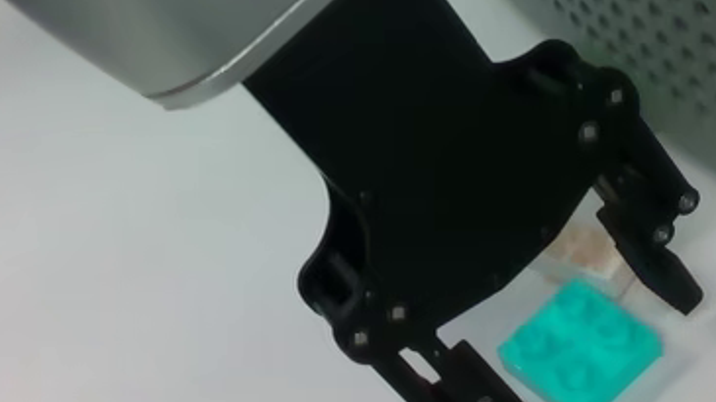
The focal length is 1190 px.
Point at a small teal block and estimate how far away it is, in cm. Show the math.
Pixel: (583, 350)
Endpoints: (538, 393), (622, 310)
Apparent size = sqrt((622 - 538)^2 + (393 - 310)^2) = 118 px
Physical size: about 3.1 cm
Depth = focal length * physical size / apparent size = 1190 * 3.1 / 118 = 31.3 cm
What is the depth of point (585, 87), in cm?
22.4
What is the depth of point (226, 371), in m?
0.369
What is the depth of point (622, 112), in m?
0.234
